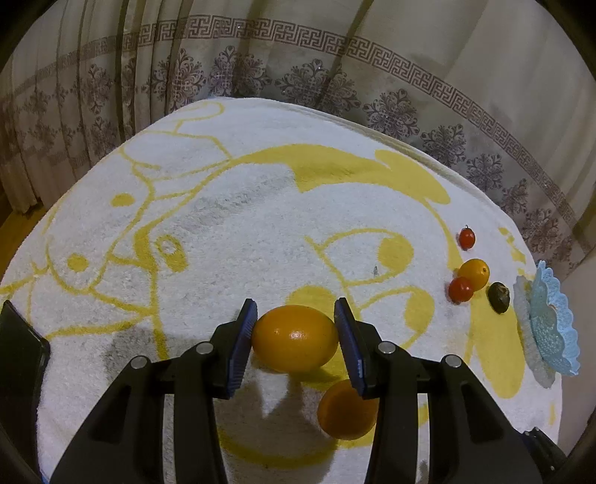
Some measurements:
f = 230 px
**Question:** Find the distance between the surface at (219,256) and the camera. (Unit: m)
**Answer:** 0.158 m

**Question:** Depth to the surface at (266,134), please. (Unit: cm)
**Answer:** 27.6 cm

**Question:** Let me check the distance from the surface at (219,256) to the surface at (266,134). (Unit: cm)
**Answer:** 19.5 cm

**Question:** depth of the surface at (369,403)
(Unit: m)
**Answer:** 0.093 m

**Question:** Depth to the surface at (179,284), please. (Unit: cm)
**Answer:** 13.7 cm

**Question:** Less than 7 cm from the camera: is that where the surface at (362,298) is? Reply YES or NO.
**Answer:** NO

